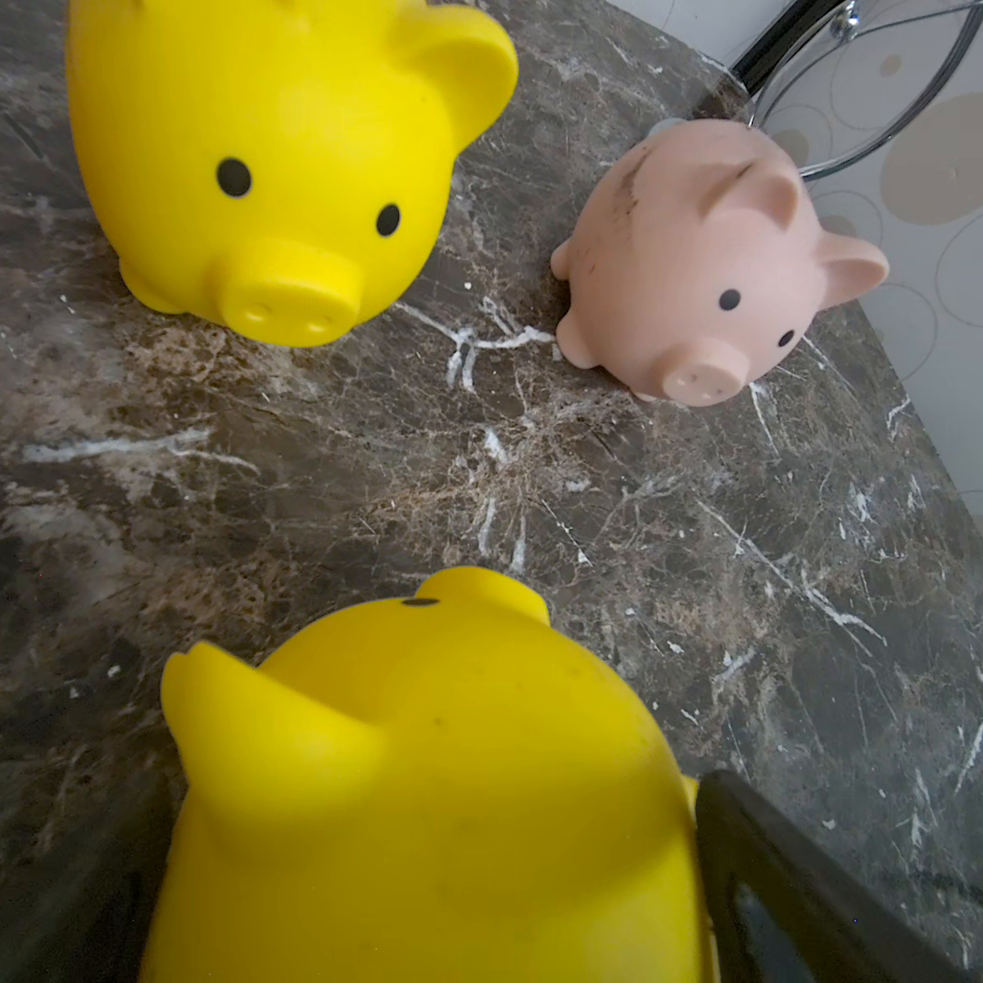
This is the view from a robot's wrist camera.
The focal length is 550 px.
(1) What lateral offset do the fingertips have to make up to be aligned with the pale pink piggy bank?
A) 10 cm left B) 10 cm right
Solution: B
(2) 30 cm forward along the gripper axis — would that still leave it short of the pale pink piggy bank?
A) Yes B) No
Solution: B
